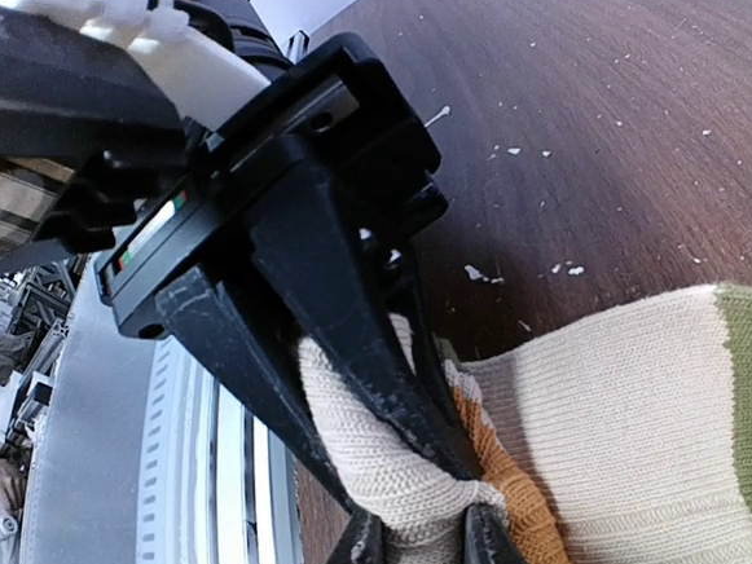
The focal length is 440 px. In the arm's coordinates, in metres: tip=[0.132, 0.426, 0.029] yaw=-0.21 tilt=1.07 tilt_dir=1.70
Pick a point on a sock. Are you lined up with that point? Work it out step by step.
Sock: pixel (664, 417)
Spot straight below the gripper: (425, 526)
Gap right in the image ~ 0.056 m
Gap up in the image ~ 0.018 m
Image right, in the arm's axes = (cos(yaw), sin(yaw)) = (cos(-0.21), sin(-0.21)) = (0.978, -0.208)
Image up, in the arm's axes = (-sin(yaw), cos(yaw)) = (0.208, 0.978)
Move = gap right * image right + gap up * image up = 0.056 * (0.978, -0.208) + 0.018 * (0.208, 0.978) = (0.059, 0.006) m
New position = tip + move = (0.132, 0.426) + (0.059, 0.006) = (0.191, 0.432) m
Distance to move = sqrt(0.059**2 + 0.006**2) = 0.059 m
Lined up (within 0.02 m)? 0.059 >= 0.02, so no
